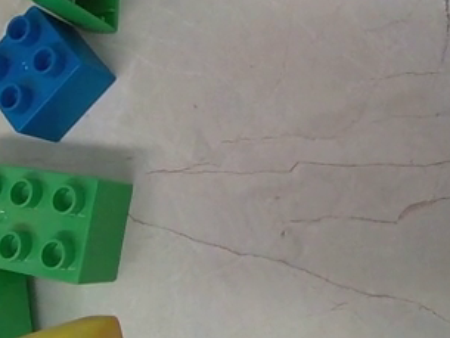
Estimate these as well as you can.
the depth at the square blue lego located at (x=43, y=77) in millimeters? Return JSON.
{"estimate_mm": 185}
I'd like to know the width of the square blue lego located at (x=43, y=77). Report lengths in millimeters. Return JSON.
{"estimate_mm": 36}
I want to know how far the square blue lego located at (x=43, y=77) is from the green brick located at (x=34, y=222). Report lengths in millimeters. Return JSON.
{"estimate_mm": 46}
